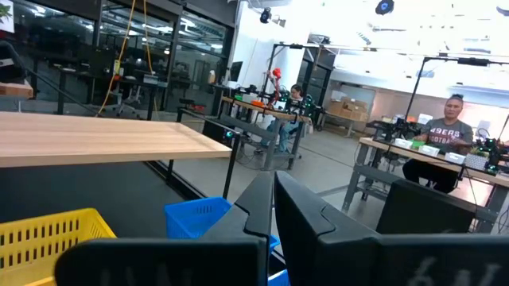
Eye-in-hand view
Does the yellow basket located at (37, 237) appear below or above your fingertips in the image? Below.
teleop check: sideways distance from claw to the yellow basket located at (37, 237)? Left 10.8 in.
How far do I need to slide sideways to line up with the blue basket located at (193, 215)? Left 4.4 in.
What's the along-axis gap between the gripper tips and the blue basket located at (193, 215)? 10.8 in.
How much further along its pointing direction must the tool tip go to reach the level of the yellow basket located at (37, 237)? 6.2 in.
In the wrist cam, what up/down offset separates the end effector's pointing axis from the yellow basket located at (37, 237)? Down 6.5 in.
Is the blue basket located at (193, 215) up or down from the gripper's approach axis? Down.
